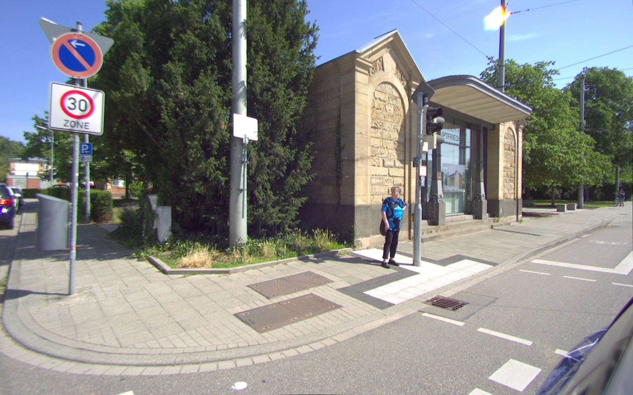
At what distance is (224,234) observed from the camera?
23.2 ft

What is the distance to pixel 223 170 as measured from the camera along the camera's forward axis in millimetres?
6742

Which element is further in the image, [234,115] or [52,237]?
[52,237]

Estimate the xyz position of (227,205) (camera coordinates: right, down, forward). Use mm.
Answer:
(-1797, 245, 6967)

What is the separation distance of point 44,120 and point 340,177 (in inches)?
203

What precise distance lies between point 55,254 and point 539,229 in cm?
1439

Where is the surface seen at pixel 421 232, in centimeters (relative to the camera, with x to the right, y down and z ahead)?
(311, 108, 931)

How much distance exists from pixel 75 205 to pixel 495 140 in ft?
53.7

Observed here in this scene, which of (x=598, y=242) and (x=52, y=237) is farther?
(x=598, y=242)

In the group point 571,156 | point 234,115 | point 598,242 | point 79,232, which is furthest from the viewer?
point 571,156

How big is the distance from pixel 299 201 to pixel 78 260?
186 inches

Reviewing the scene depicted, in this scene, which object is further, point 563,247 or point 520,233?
point 520,233

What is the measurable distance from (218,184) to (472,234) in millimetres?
8052

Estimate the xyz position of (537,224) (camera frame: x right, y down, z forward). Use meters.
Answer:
(9.47, 1.24, 13.74)

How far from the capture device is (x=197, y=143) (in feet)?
21.7

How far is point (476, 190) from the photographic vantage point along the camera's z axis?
12294 millimetres

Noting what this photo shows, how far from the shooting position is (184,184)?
6433 mm

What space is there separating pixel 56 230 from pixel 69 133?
3.83 m

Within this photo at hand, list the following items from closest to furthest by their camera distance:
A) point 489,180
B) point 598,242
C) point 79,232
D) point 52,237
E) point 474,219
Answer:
point 52,237
point 79,232
point 598,242
point 474,219
point 489,180

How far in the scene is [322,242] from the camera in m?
7.44

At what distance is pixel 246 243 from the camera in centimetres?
668

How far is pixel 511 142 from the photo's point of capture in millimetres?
14527

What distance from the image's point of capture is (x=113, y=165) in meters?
8.06
